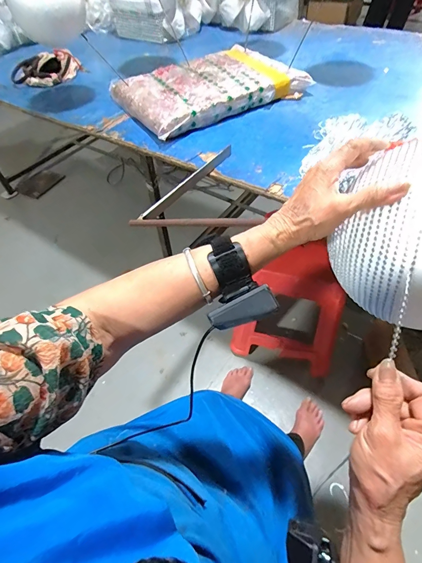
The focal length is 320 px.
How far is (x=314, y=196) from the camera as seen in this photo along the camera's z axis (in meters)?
0.303

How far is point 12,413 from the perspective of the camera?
0.219 meters

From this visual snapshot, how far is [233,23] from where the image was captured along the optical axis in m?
1.480

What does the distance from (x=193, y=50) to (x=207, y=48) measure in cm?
9.5

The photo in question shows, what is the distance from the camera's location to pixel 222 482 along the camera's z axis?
0.549 m

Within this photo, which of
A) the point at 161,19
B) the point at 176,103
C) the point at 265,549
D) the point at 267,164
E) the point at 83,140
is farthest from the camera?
the point at 83,140

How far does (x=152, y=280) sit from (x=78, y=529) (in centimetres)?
19.7

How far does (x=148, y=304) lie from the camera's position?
0.313 m

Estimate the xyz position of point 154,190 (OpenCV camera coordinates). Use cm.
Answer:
(-18.7, -30.3, 108.2)

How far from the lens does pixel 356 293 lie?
342 mm

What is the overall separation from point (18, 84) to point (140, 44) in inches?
23.23

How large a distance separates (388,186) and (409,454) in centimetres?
21.2

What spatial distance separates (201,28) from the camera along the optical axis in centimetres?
157.1

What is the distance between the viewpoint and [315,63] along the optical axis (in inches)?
48.92

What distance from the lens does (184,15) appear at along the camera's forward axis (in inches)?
56.51

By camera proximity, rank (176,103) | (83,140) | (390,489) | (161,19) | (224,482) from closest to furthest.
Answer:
1. (390,489)
2. (224,482)
3. (176,103)
4. (161,19)
5. (83,140)

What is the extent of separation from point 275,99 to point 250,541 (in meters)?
1.109

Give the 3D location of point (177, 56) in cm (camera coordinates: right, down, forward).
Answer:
(-12.8, -86.1, 124.3)

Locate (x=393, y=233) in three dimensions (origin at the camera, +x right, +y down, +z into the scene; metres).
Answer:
(0.160, -0.042, 0.284)

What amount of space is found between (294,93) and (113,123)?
0.577 m

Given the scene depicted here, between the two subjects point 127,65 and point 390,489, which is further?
point 127,65

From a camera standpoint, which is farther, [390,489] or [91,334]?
[91,334]

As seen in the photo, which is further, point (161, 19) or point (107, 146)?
point (107, 146)
